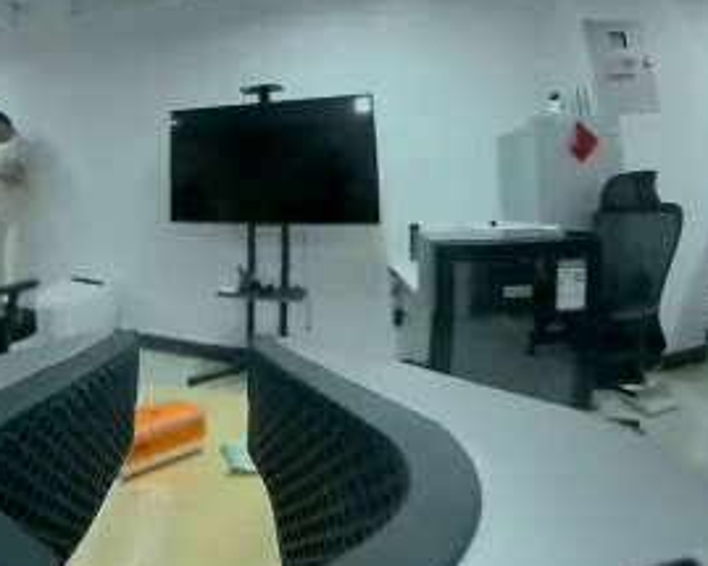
1. How distant is the orange box located at (167, 427) from the surface at (167, 172)?
3.74 metres
2. Please report the distance between the lens and the orange box located at (167, 427).
0.89 metres
3. Report the depth value at the surface at (209, 496).
0.85 metres
